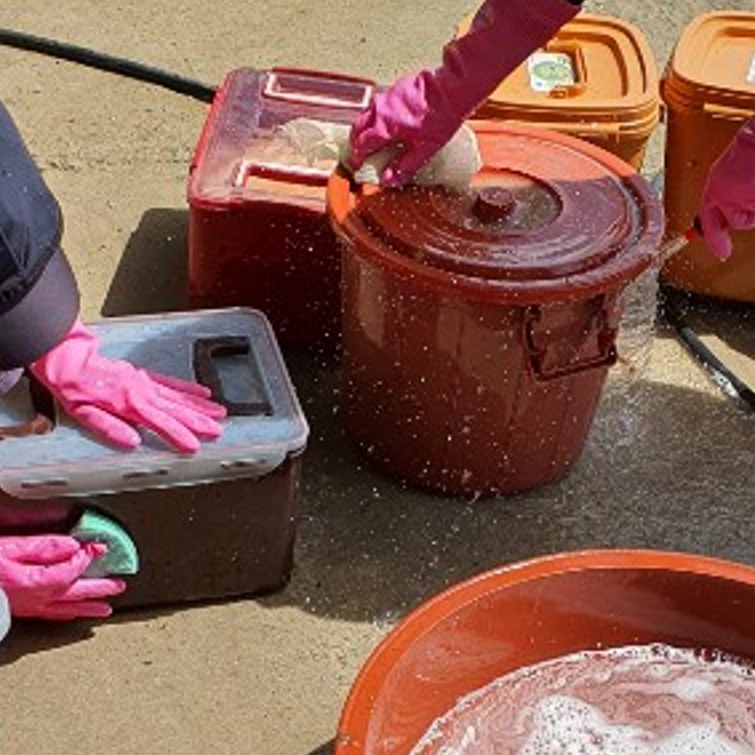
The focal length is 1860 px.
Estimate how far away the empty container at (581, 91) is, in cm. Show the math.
Edges: (499, 85), (654, 134)
Real span ≈ 27.1 cm
Span in pixels = √((654 − 499)² + (134 − 85)²) = 163 px
Depth = focal length × real span / span in pixels = 1860 × 27.1 / 163 = 309.2 cm
